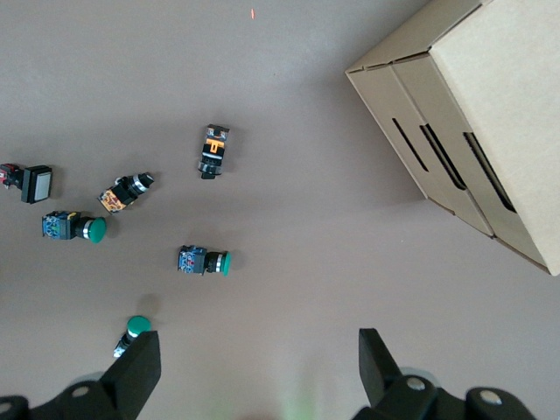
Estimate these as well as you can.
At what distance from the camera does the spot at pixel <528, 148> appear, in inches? 10.6 inches
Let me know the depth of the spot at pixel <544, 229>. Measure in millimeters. 295 millimeters
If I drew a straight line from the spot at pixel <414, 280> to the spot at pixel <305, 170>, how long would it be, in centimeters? 28.4 centimeters
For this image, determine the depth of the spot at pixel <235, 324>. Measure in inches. 23.7 inches
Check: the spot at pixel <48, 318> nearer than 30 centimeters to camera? no
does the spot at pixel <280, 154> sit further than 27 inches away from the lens no
